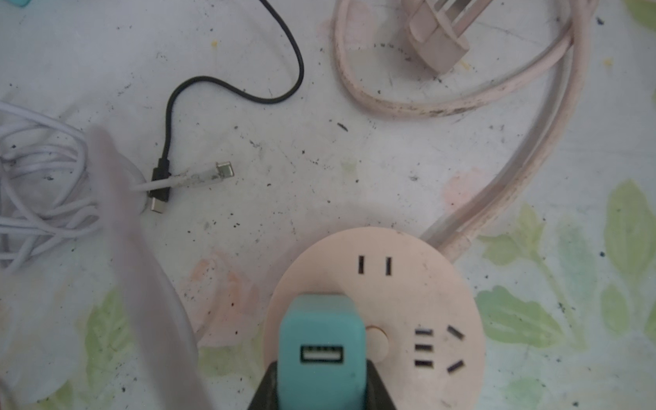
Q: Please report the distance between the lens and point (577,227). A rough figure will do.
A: approx. 155mm
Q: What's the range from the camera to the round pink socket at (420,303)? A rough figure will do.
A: approx. 114mm
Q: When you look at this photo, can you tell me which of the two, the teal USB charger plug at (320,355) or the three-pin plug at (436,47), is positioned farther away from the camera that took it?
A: the three-pin plug
